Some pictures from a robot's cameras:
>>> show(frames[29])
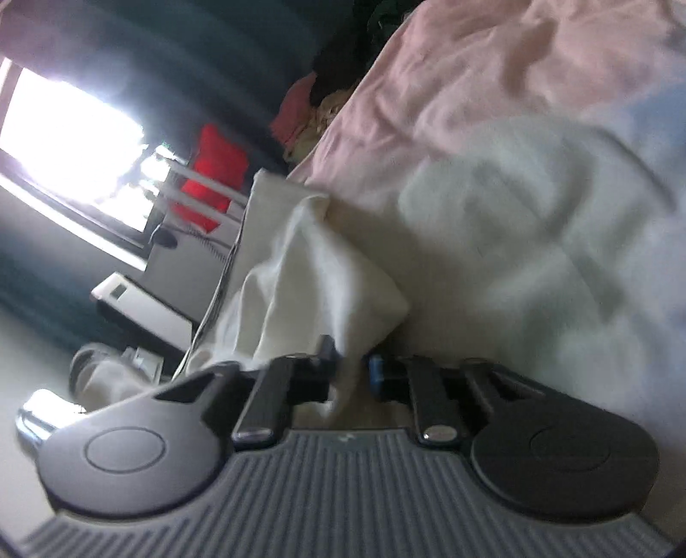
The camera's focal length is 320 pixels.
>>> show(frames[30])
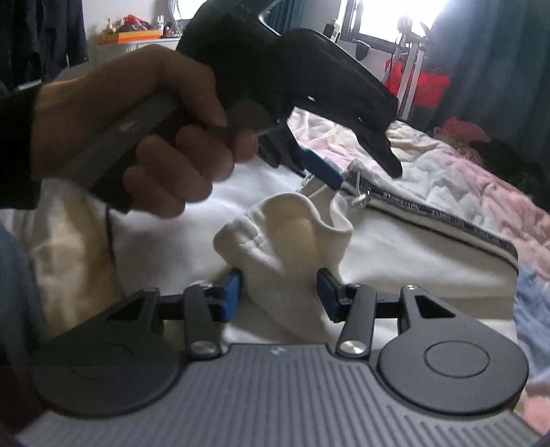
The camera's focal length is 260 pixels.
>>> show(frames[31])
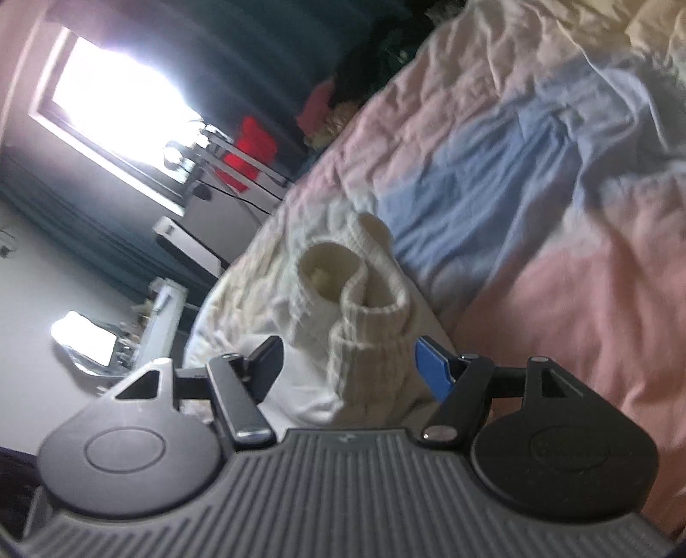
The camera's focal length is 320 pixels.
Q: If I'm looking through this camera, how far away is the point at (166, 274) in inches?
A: about 73.6 in
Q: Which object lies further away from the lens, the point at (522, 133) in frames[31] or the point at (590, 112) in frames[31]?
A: the point at (522, 133) in frames[31]
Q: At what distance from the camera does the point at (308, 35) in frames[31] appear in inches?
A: about 47.2 in
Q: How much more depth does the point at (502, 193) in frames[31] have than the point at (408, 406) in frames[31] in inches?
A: about 3.2 in
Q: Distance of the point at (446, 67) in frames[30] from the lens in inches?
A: about 41.3 in
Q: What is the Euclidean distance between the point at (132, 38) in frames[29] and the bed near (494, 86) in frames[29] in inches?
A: about 55.3 in
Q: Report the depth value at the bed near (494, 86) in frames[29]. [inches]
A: about 5.8 in
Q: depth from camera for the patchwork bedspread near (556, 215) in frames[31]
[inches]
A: about 8.1 in
